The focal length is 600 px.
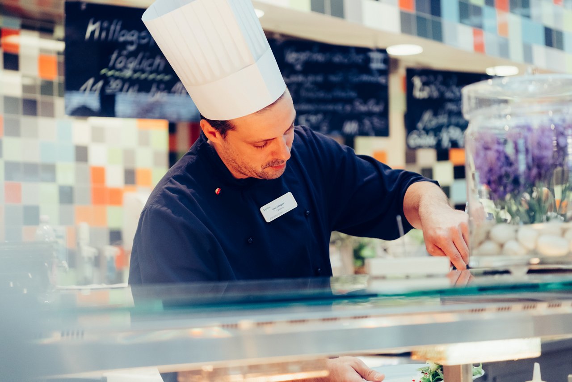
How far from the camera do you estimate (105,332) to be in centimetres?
52

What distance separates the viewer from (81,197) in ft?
11.1

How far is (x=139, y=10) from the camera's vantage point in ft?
10.8

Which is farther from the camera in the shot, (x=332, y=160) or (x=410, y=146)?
(x=410, y=146)

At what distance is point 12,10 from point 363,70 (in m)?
2.11

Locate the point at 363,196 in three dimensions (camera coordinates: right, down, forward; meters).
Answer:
(0.22, 0.02, 1.71)

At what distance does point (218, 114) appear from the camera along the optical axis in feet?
4.62

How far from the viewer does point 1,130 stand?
10.3ft

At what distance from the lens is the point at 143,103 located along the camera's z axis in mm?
3324

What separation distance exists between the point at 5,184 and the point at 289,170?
84.5 inches

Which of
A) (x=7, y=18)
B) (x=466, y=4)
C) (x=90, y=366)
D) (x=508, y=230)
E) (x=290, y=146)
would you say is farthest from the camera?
(x=466, y=4)

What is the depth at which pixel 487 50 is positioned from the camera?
14.1 feet

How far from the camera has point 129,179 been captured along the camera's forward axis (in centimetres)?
354

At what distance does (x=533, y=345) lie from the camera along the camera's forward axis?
76 cm

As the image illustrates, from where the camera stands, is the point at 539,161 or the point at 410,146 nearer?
the point at 539,161

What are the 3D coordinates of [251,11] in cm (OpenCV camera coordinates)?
(-8, -41, 139)

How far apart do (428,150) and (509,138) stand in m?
3.90

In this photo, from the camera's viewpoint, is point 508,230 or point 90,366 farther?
point 508,230

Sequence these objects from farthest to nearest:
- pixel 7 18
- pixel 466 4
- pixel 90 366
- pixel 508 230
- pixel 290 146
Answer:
pixel 466 4 → pixel 7 18 → pixel 290 146 → pixel 508 230 → pixel 90 366

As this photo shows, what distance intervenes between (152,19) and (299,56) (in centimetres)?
256

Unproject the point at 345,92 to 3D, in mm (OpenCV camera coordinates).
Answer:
(386, -640, 3920)

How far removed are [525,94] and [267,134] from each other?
27.6 inches

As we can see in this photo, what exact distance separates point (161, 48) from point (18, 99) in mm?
2085
